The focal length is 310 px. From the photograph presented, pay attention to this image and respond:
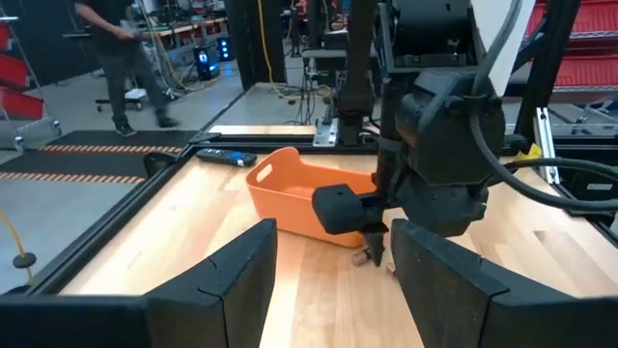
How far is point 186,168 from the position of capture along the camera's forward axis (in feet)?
2.15

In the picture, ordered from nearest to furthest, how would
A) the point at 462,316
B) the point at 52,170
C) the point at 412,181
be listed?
the point at 462,316 < the point at 412,181 < the point at 52,170

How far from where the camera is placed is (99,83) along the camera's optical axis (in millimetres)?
5013

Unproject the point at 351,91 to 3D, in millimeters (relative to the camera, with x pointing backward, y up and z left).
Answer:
(-610, 167, -79)

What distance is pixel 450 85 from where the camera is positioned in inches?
7.35

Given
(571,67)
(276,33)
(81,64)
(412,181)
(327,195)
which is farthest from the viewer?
(81,64)

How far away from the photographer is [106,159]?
2.62 meters

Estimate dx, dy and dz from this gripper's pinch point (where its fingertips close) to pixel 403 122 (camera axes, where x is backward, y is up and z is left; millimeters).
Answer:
(-101, 56, -52)

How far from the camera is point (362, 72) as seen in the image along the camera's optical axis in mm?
577

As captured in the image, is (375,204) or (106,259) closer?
(375,204)

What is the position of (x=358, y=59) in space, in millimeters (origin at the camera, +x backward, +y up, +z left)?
(-555, 209, -84)

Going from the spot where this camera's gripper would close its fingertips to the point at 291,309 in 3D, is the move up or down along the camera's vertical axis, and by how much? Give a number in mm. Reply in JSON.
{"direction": "down", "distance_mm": 129}

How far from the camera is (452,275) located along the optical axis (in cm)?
7.0

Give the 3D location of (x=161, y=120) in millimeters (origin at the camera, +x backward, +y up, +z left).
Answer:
(-3445, 629, 1657)

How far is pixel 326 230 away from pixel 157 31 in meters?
4.61

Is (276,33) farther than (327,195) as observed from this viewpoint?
Yes

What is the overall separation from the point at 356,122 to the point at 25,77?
377.5 centimetres

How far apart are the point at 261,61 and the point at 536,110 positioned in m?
3.75

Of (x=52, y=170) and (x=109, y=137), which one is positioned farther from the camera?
(x=109, y=137)

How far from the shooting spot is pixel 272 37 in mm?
3824

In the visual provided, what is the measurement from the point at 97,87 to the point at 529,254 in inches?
229.99

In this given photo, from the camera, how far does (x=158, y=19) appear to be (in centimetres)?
415.3

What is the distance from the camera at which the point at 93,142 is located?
117.51 inches

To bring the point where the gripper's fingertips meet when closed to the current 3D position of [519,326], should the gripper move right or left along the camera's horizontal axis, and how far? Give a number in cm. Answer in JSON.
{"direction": "right", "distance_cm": 2.5}

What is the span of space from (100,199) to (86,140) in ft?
4.35

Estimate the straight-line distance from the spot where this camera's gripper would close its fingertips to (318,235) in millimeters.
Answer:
334

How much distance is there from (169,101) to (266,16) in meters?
1.66
